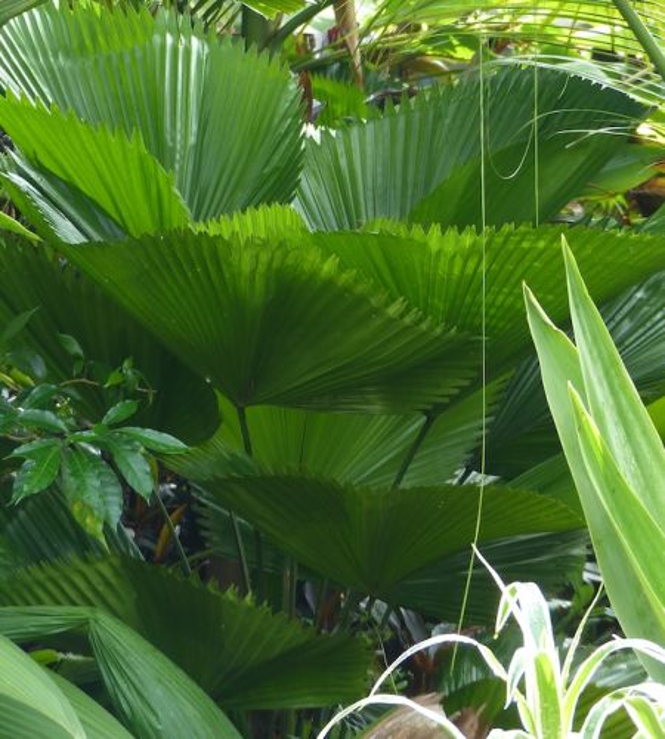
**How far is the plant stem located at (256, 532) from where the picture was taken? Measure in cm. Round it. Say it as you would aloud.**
Three hundred eighty-six centimetres.

